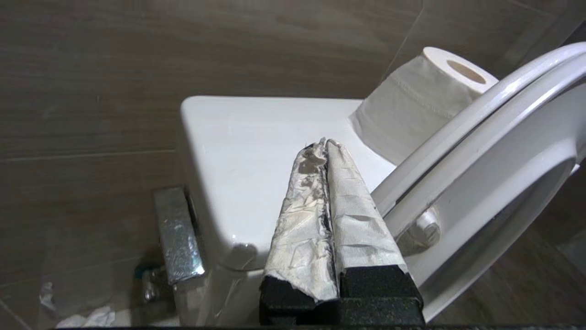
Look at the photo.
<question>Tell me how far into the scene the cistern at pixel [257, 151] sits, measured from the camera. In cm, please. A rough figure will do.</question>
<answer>I'd estimate 26 centimetres.</answer>
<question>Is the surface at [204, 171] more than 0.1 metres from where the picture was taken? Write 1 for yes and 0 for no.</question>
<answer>1</answer>
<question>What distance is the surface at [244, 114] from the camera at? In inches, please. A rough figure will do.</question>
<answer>Looks like 12 inches.</answer>
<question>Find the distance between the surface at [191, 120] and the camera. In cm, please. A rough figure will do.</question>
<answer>I'd estimate 27 centimetres.</answer>
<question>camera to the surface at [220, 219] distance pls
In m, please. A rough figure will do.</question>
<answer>That's 0.21 metres.</answer>
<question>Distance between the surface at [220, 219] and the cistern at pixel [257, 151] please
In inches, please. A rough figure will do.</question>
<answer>~3 inches</answer>
